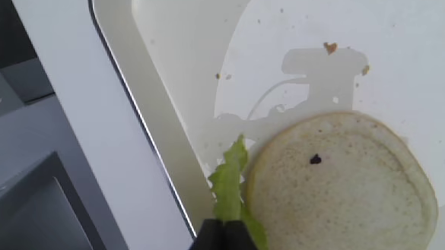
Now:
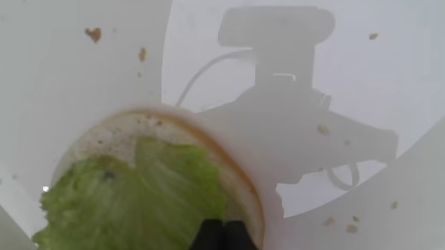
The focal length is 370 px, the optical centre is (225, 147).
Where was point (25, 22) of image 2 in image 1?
[276, 27]
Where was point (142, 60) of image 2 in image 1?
[364, 74]
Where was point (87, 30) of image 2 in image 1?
[326, 42]
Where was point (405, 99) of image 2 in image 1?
out of view
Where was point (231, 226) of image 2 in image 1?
on the gripper
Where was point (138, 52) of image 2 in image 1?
[363, 67]
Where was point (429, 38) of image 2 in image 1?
out of view
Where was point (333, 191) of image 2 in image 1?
out of view
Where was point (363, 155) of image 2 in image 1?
out of view
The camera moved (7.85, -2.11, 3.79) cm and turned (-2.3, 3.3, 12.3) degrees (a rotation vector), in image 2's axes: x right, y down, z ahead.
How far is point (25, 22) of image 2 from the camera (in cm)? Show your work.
Match in image 1: (276, 27)
Lens distortion: small
Without the rotation = (276, 27) rotated by (2.3, -3.3, -12.3) degrees = (227, 5)
Parallax in x = 227 - 25 = 202 px
Pixels from centre = 227 - 225 = 2 px
Depth = (focal length * move right - pixels from centre * move ahead) / parallax = (370 * 7.85 - 2 * 3.79) / 202 = (2904.5 - 7.58) / 202 = 2896.92 / 202 = 14.3 cm
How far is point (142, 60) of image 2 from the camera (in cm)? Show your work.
Match in image 1: (364, 74)
Lens distortion: small
Without the rotation = (364, 74) rotated by (2.3, -3.3, -12.3) degrees = (322, 34)
Parallax in x = 322 - 142 = 180 px
Pixels from centre = 322 - 225 = 97 px
Depth = (focal length * move right - pixels from centre * move ahead) / parallax = (370 * 7.85 - 97 * 3.79) / 180 = (2904.5 - 367.63) / 180 = 2536.87 / 180 = 14.1 cm
